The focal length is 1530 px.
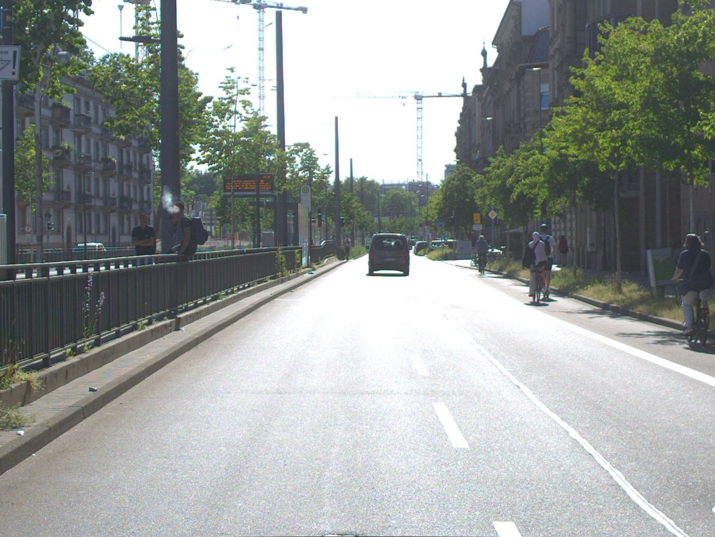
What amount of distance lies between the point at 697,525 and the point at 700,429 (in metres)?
4.33

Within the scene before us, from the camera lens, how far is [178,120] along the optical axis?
26.5 m

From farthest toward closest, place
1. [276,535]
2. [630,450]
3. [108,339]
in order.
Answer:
[108,339] → [630,450] → [276,535]

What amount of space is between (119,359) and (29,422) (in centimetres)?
561

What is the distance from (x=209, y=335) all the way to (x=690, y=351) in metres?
7.00

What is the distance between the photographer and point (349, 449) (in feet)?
37.2

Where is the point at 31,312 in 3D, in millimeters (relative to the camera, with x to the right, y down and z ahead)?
(-2787, 372, 13065)

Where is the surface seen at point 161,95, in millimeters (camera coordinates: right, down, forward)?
(-3726, -3261, 29133)

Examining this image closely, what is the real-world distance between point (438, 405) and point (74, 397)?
133 inches

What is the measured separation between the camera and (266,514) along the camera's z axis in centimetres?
869

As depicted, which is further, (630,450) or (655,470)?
(630,450)

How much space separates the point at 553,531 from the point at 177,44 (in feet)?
63.6

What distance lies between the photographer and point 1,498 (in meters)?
9.09

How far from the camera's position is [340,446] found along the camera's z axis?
11.5 m

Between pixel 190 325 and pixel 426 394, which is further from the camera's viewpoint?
pixel 190 325

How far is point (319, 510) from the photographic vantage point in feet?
28.8

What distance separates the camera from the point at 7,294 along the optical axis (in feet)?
39.2

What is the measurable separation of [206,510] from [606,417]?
5729mm

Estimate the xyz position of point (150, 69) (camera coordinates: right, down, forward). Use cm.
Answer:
(-403, -385, 2977)

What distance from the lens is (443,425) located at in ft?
42.4

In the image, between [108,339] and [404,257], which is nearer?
[108,339]

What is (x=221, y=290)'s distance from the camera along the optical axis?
2892 cm

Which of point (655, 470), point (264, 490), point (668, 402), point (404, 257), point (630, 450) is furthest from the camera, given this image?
point (404, 257)
